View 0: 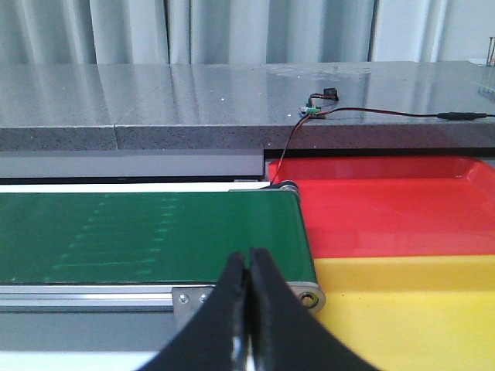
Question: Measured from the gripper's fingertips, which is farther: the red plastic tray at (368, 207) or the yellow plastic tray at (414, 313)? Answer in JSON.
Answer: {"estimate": "red plastic tray"}

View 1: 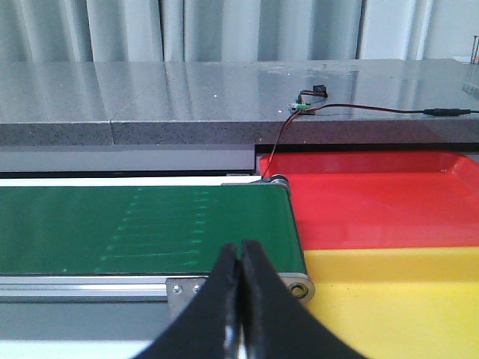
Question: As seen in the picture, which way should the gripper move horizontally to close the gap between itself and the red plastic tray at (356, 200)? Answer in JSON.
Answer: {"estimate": "right"}

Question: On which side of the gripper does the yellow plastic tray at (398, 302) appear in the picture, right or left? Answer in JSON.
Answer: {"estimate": "right"}

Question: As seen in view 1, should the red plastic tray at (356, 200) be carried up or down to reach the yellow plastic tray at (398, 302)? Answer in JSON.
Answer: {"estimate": "down"}

